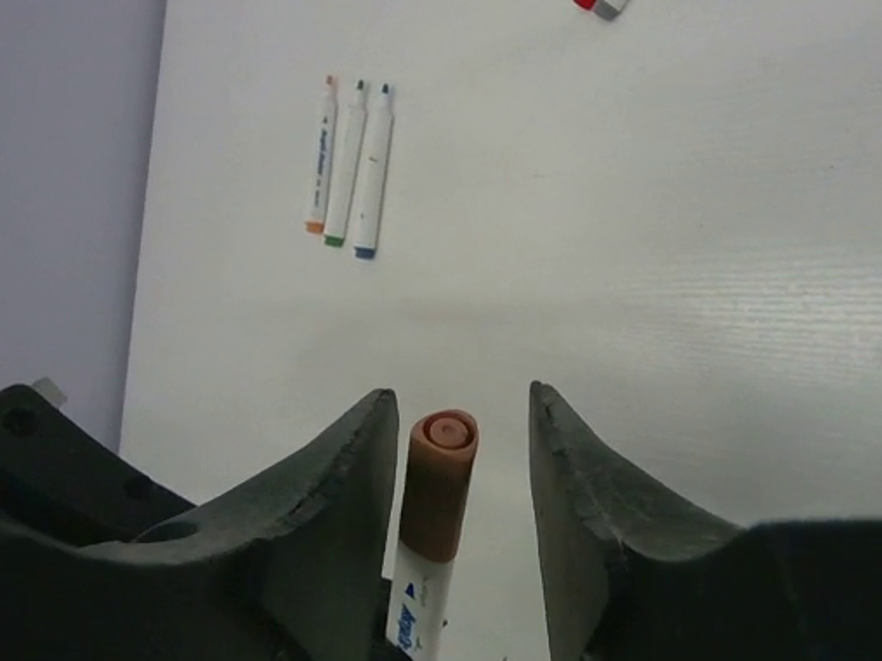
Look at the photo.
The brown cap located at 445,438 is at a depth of 5 inches.
